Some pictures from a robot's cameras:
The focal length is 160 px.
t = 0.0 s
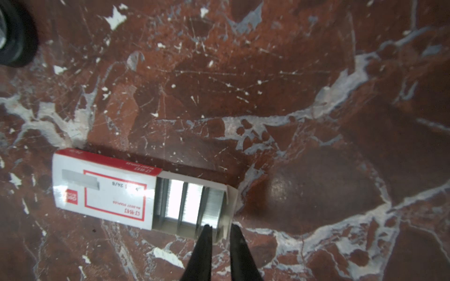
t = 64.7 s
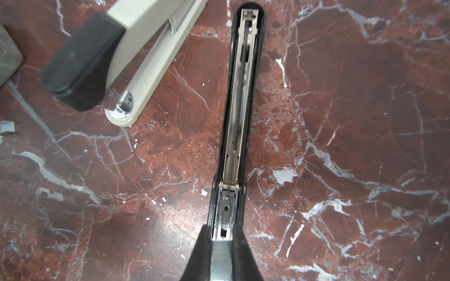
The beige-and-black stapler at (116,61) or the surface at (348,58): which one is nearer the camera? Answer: The beige-and-black stapler at (116,61) is closest.
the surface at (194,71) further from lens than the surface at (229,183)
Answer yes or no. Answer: Yes.
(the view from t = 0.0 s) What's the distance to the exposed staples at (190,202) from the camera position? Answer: It's roughly 10.7 centimeters from the lens.
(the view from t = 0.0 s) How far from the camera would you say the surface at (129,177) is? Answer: 10.1 centimeters or so.
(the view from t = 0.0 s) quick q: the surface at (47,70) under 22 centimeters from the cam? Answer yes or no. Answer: Yes.
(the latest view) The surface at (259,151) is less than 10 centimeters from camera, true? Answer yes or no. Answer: No.
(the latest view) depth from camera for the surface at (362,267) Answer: Roughly 13.8 centimeters from the viewpoint.
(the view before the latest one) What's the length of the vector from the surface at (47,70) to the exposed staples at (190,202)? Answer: Looks like 12.3 centimeters.
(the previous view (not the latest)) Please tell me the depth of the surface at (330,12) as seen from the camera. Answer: Somewhere near 8.1 centimeters.
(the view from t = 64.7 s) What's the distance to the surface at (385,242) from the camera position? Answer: It's 13.6 centimeters away.
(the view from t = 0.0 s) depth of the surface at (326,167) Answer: Approximately 9.8 centimeters.
